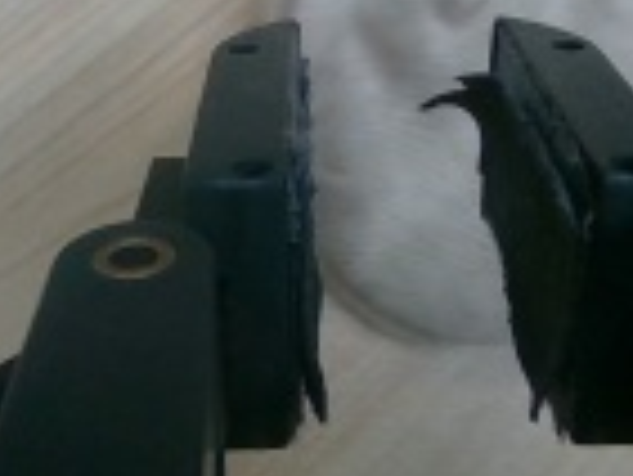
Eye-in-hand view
Pixel (154,316) from pixel (60,392), distance? [centimeters] Tell me briefly. distance from pixel (154,316) to pixel (60,392) is roughly 0.9 cm
depth of pixel (60,392)
[centimeters] Tell me briefly. Measured from the camera, pixel (60,392) is 6.3 cm away.
how far apart pixel (276,208) and pixel (51,348)
[centimeters] Tell me briefly. The Euclidean distance from pixel (276,208) to pixel (51,348) measures 2.2 cm.
distance from pixel (159,47) to pixel (491,406)? [centimeters] Tell me briefly. Pixel (159,47) and pixel (491,406) are 7.1 cm apart.
Estimate how far from the lens pixel (51,348) is. [centimeters] Tell me briefly. The picture puts pixel (51,348) at a depth of 6.7 cm.
From the camera's point of view, is pixel (276,208) more than 3 cm away? Yep.
So is pixel (154,316) further from the camera than 20 cm, would you say? Nope.
How far does the camera sit from pixel (159,47)? [centimeters] Use a full sentence. The estimated depth of pixel (159,47) from the camera is 13.5 cm.
